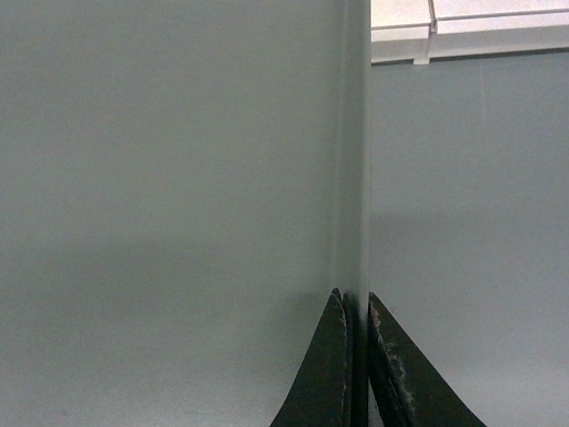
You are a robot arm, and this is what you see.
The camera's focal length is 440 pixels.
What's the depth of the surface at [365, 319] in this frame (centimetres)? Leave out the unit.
8.6
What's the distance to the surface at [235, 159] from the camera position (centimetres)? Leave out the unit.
13.0
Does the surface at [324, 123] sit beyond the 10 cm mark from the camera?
yep
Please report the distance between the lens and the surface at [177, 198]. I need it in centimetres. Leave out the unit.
12.7
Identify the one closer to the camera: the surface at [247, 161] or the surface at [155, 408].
surface at [155, 408]
